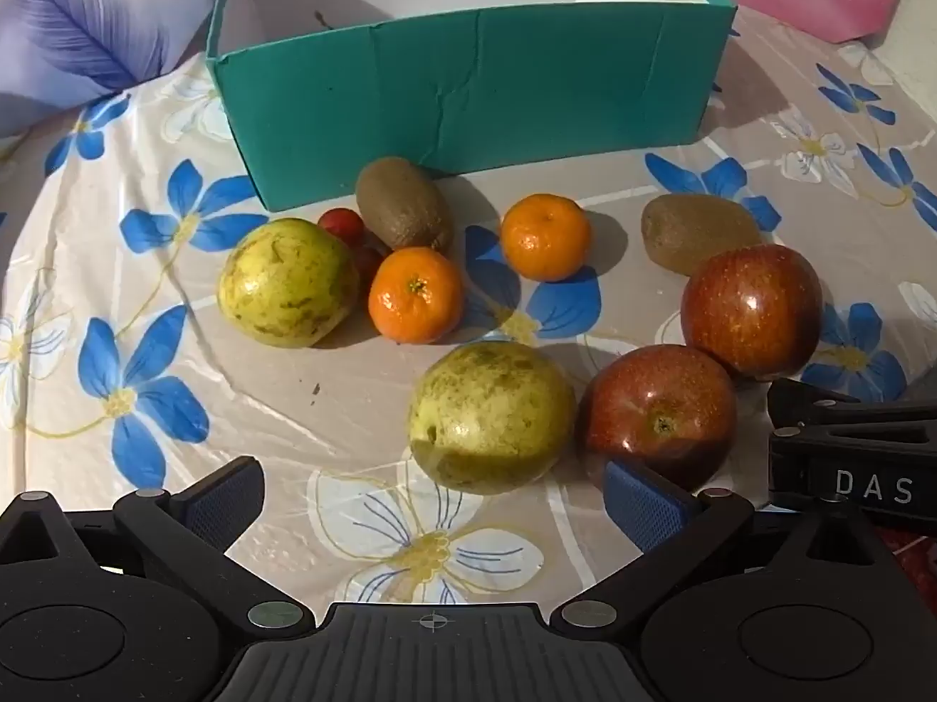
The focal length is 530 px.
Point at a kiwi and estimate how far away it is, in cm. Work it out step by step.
Location: (404, 207)
Endpoints: (357, 201), (447, 206)
Span in the image = √((447 - 357)² + (206 - 201)²) = 90 px
True span ≈ 4.5 cm
Depth = focal length × true span / span in the image = 530 × 4.5 / 90 = 26.5 cm
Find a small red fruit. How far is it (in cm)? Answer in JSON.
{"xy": [349, 220], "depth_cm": 26.6}
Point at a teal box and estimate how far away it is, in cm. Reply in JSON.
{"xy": [467, 37], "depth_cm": 21.5}
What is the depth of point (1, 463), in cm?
22.7
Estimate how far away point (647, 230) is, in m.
0.254
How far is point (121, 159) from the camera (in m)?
0.336
